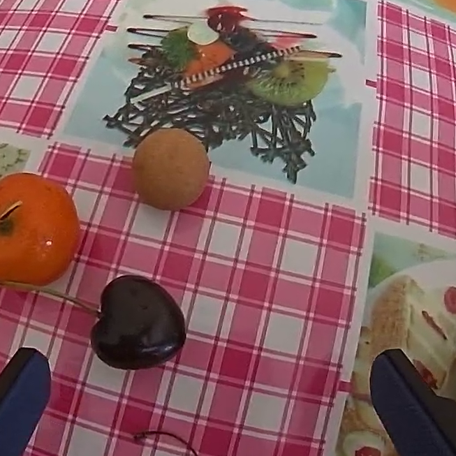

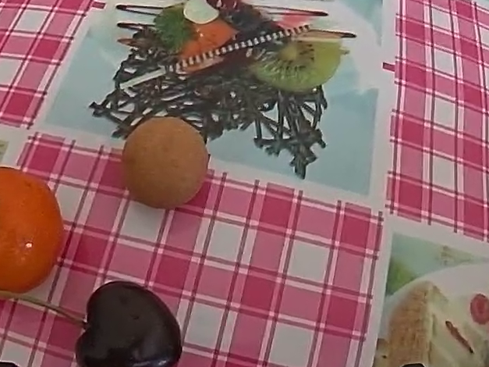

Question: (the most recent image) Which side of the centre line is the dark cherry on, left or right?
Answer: left

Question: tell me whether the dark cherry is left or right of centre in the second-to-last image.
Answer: left

